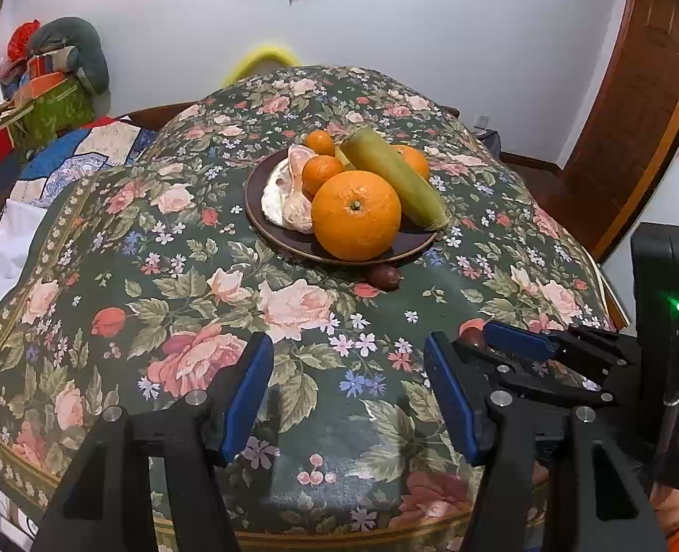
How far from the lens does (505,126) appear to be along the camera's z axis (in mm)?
1589

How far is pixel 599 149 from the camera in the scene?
4.479 feet

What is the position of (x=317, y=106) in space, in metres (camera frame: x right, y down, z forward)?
(-0.044, -0.316, 0.511)

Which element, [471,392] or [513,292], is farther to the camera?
[513,292]

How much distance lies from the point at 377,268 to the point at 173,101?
1.581 meters

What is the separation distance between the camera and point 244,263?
0.773 ft

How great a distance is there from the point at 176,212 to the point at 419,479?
0.283 metres

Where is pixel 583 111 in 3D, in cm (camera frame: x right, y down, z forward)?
(174.0, -115.5, 141.5)

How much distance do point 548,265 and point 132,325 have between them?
397 millimetres

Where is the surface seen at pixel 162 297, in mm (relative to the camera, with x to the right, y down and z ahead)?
(-127, 17, 194)

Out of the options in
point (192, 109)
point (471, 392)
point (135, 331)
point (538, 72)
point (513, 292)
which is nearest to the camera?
point (471, 392)

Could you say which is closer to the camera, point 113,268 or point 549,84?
point 113,268

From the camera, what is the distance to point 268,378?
0.110 meters

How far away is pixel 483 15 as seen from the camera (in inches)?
39.75

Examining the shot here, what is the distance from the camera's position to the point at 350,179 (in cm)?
20.7

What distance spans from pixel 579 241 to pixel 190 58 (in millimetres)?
2306

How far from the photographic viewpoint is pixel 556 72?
124.3 centimetres

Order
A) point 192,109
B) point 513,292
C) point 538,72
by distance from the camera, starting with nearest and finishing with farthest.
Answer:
point 513,292 < point 192,109 < point 538,72

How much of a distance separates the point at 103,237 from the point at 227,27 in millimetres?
1354

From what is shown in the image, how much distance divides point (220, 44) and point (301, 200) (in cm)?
138.4

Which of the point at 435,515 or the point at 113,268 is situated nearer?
the point at 435,515

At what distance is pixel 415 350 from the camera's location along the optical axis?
193mm

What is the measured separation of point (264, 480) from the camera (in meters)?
0.126
